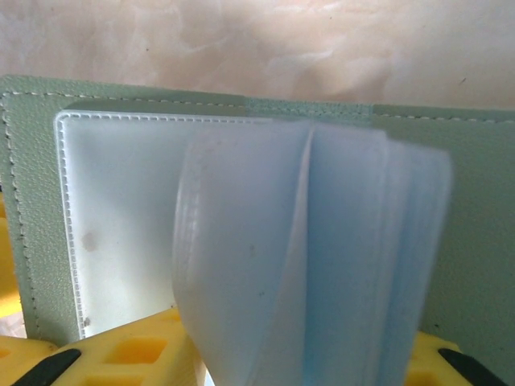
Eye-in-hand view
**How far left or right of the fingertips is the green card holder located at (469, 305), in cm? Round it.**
5 cm to the right

